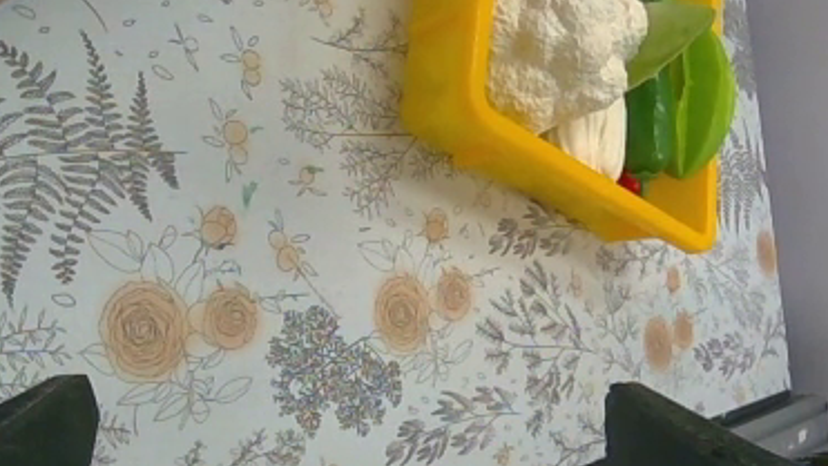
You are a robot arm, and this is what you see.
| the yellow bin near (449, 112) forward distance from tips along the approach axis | 253 millimetres |
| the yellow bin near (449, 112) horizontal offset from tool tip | 45 millimetres right |
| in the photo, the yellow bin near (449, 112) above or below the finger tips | above |
